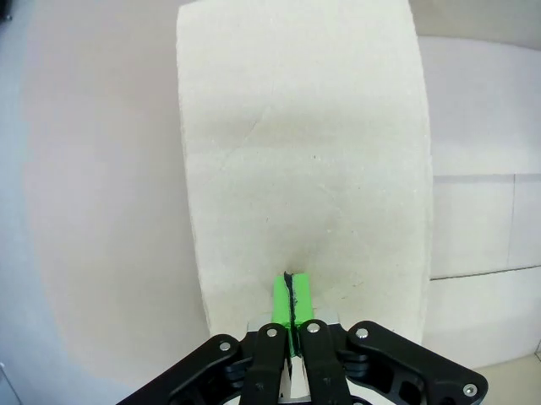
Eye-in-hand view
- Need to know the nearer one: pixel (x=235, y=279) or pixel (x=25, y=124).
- Pixel (x=235, y=279).
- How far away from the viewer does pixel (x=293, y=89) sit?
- ~14.1 cm.
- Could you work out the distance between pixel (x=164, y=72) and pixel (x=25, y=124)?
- ~23.0 cm.
